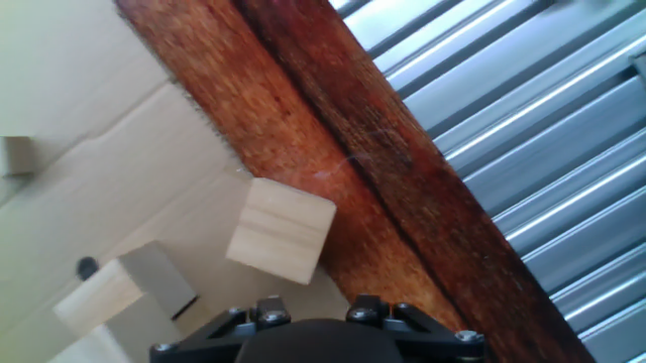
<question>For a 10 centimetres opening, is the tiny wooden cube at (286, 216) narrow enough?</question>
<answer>Yep</answer>
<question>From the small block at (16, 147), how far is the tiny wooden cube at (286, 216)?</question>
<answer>23.1 centimetres</answer>
